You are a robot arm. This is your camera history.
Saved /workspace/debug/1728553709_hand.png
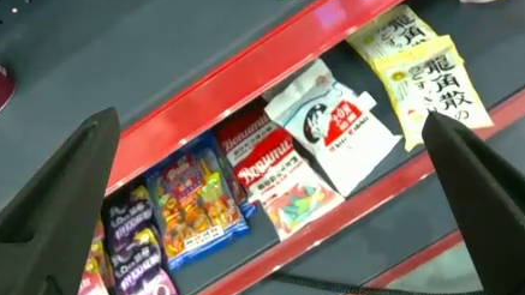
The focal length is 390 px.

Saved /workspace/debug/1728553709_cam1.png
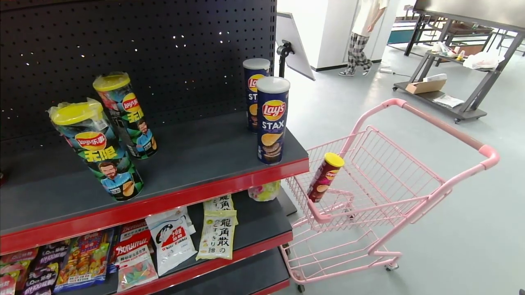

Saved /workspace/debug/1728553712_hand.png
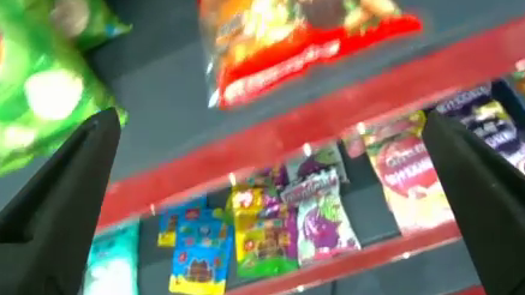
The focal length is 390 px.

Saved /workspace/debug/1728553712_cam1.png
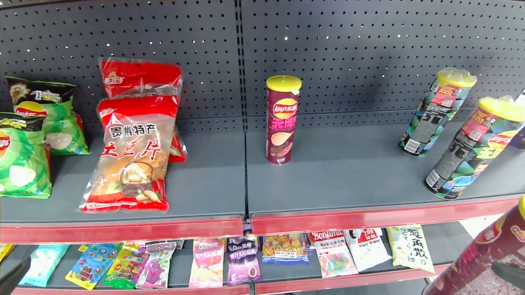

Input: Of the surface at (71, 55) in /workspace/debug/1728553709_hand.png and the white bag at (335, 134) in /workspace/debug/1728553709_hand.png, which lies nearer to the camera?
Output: The surface at (71, 55) in /workspace/debug/1728553709_hand.png.
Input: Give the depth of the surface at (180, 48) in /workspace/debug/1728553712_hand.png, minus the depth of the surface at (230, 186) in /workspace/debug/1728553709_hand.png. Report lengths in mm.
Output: -316mm.
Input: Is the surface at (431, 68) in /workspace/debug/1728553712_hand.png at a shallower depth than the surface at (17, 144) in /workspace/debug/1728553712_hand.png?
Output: Yep.
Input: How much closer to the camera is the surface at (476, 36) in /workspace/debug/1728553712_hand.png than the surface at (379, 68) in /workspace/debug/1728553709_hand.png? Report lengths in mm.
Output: 438mm.
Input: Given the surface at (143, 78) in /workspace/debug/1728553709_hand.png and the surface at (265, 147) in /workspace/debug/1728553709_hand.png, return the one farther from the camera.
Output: The surface at (265, 147) in /workspace/debug/1728553709_hand.png.
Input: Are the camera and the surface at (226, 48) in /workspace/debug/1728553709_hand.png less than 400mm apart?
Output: Yep.
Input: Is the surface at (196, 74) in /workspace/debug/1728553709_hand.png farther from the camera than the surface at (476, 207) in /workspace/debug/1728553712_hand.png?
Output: Yep.
